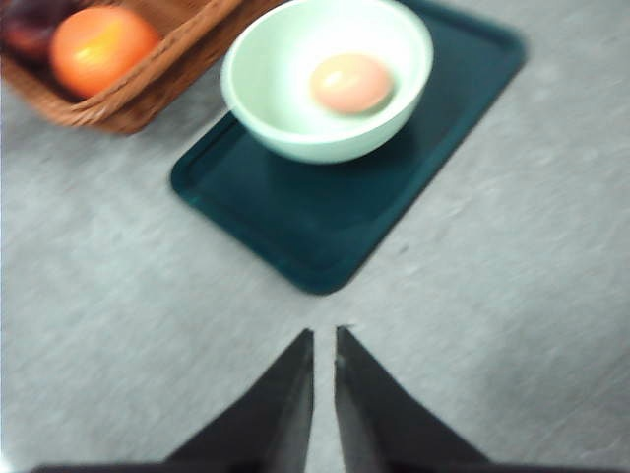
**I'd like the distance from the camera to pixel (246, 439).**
about 2.8 in

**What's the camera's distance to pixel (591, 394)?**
about 9.5 in

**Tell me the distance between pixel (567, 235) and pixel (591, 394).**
about 3.8 in

